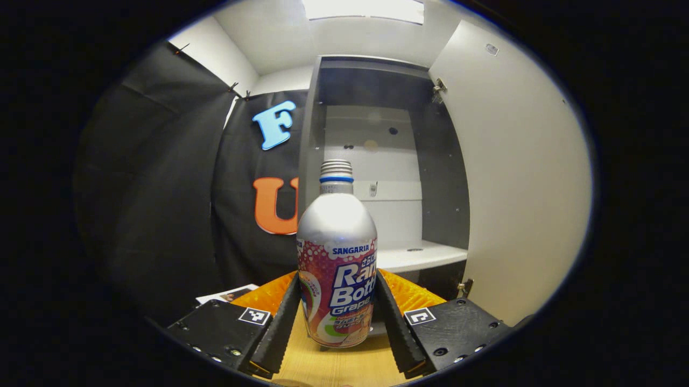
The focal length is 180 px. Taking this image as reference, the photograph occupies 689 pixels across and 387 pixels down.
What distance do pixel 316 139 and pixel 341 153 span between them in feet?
0.713

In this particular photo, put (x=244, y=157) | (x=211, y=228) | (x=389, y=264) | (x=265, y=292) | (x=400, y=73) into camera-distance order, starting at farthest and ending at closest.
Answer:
(x=244, y=157) > (x=211, y=228) > (x=400, y=73) > (x=389, y=264) > (x=265, y=292)

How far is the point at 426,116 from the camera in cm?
47.3

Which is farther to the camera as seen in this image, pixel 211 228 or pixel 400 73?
pixel 211 228

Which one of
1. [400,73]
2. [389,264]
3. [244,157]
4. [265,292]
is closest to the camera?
[265,292]

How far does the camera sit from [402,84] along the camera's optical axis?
0.420 m

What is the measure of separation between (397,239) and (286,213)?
17.97 inches

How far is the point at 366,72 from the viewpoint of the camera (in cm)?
37.6

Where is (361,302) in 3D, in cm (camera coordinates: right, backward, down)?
(1.3, -9.9, 8.8)

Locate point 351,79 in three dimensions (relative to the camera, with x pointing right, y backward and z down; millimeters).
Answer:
(27, -415, -395)

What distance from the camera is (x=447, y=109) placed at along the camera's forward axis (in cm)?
34.1

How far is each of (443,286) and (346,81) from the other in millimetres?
728

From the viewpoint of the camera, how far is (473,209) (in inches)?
11.14

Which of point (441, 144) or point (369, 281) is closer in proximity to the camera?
point (369, 281)

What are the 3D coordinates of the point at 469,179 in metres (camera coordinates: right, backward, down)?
(0.271, -0.298, -0.034)

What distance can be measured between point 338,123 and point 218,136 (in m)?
0.678

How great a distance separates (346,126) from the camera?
1.978ft

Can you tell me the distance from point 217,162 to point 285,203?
0.471 metres

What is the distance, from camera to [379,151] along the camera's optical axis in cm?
59.1

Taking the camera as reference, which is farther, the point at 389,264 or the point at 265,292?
the point at 389,264

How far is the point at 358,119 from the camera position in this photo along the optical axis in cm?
60.8

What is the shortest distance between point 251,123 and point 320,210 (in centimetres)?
100.6

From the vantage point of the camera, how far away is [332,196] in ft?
0.367
